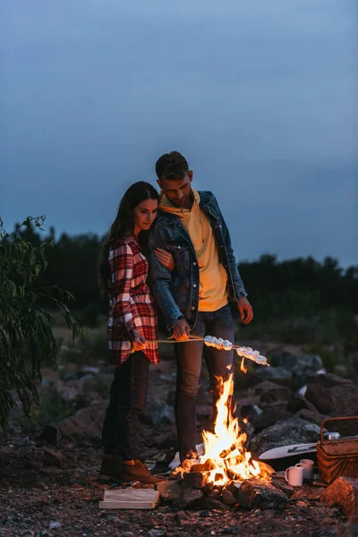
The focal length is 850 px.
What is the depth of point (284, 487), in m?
4.887
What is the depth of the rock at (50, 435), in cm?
713.7
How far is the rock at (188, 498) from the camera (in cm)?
475.8
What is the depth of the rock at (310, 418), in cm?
706.2
